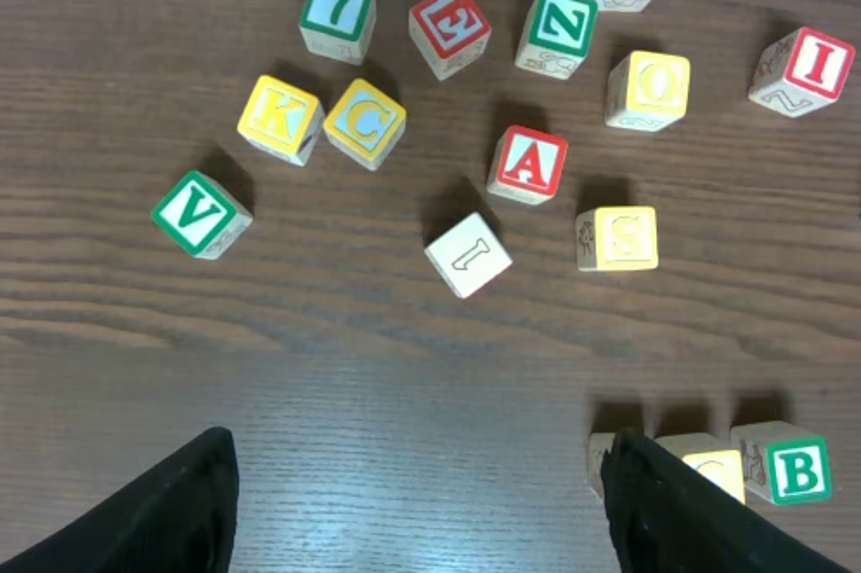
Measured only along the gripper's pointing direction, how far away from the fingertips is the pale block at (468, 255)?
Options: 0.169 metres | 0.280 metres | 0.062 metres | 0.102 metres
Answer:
0.169 metres
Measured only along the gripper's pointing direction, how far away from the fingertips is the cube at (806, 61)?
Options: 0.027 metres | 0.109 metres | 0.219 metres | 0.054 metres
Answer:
0.219 metres
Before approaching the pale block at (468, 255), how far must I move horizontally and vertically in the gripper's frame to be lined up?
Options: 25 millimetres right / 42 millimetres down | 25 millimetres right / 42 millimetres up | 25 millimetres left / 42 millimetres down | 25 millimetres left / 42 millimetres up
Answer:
25 millimetres right / 42 millimetres down
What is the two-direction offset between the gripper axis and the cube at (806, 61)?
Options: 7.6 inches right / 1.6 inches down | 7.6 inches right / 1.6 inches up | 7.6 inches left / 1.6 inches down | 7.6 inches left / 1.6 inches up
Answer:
7.6 inches right / 1.6 inches up
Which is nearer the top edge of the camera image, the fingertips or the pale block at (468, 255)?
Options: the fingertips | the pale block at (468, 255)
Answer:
the pale block at (468, 255)
